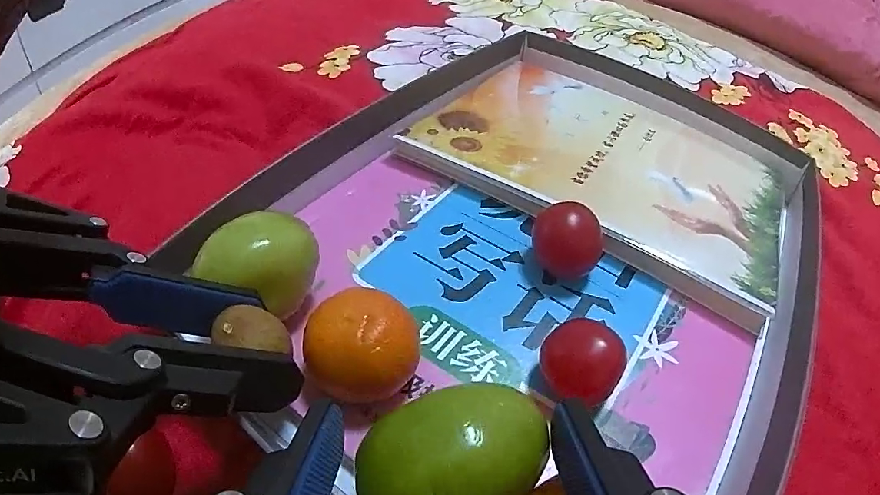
From the camera's view, which side of the red fruit at pixel (584, 358) should I push, left or right, to slide it toward the orange at pixel (362, 340)? right
A vertical line sweeps across the photo from left to right. Which does it reach last, the orange at pixel (362, 340) or the red fruit at pixel (584, 358)? the red fruit
